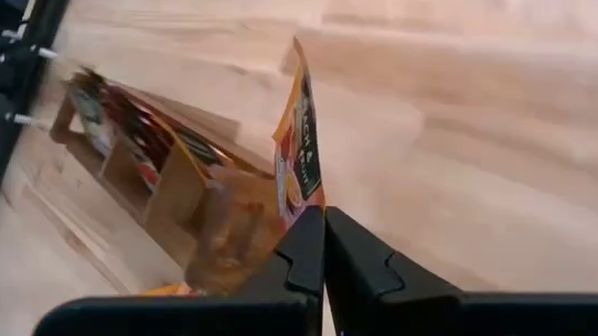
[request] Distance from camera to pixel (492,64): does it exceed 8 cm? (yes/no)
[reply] Yes
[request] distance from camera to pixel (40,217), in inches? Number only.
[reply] 17.7
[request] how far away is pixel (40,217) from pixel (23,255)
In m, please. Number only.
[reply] 0.056
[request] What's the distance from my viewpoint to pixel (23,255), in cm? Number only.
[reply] 45.6
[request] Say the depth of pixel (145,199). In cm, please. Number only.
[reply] 28.0
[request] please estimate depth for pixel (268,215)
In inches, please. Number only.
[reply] 8.4
